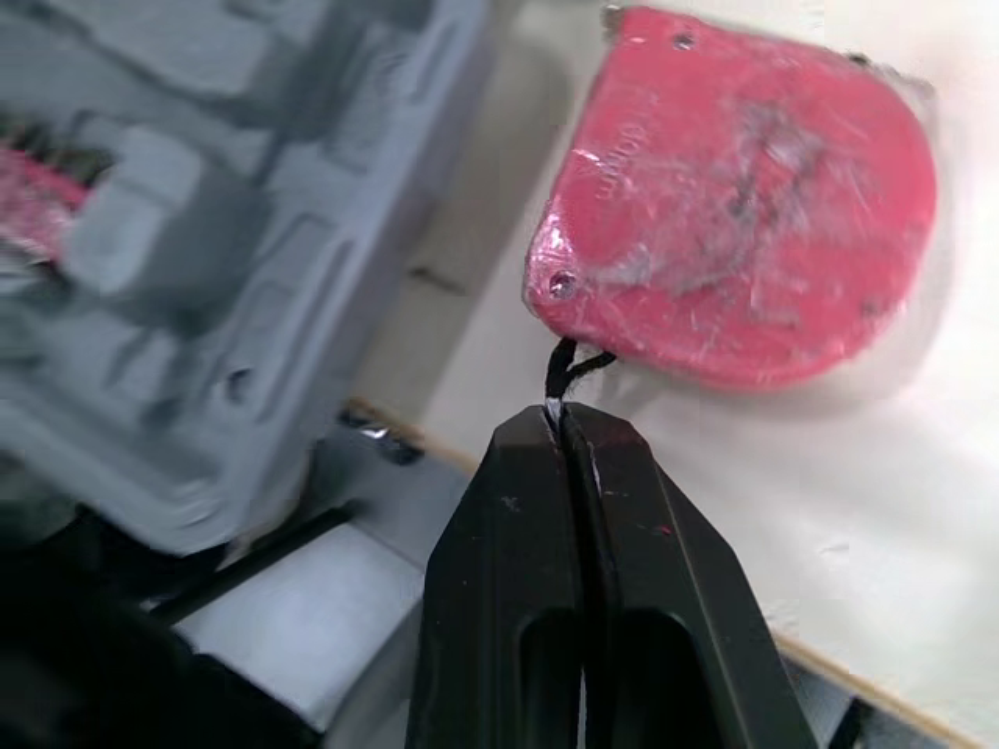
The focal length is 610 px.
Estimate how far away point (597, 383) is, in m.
0.11
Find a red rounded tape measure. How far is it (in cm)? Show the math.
Location: (750, 236)
Edge pixels: (569, 148), (916, 272)
Size in pixels = √((916 − 569)² + (272 − 148)²) = 368 px
Real size ≈ 5.6 cm
Distance from the camera = focal length × real size / size in pixels = 610 × 5.6 / 368 = 9.3 cm
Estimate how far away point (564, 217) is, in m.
0.10
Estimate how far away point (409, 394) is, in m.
0.11
